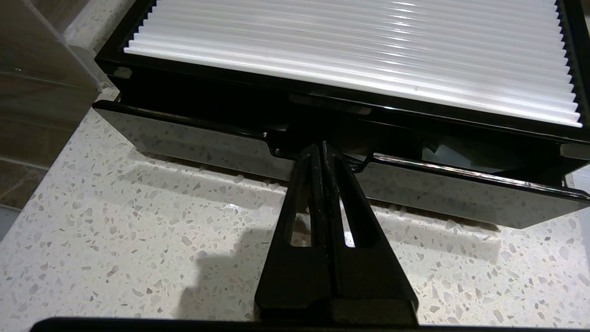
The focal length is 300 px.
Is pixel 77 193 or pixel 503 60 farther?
pixel 77 193

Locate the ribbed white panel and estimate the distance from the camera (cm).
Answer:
(350, 51), 13.2 cm

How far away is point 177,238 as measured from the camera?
0.166 m

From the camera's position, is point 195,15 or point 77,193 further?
point 77,193

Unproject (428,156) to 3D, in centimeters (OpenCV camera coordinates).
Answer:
(6.1, -0.6, 13.7)

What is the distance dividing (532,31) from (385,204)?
0.108 metres

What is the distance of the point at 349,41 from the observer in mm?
135

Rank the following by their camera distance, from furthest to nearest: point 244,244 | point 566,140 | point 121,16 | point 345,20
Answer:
1. point 121,16
2. point 244,244
3. point 345,20
4. point 566,140

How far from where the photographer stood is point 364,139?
13.9 centimetres

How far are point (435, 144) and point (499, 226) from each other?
0.251 ft

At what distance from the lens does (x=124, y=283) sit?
0.156 metres

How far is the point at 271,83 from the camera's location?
0.415 ft

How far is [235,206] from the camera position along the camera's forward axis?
0.173 meters

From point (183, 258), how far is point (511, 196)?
158 mm

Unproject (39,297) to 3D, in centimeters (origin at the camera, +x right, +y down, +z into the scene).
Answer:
(-13.3, 6.7, 15.4)

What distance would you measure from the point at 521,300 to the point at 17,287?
0.260m

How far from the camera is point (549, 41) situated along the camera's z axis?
0.135 meters

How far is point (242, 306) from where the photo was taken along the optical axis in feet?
0.493
